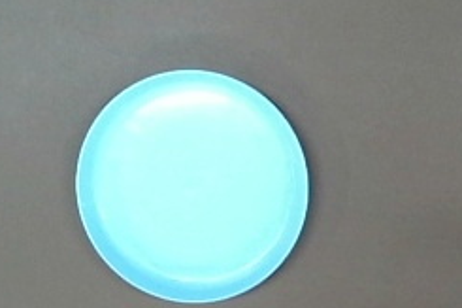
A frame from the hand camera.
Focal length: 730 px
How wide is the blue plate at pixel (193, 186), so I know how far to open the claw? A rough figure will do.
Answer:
roughly 19 centimeters
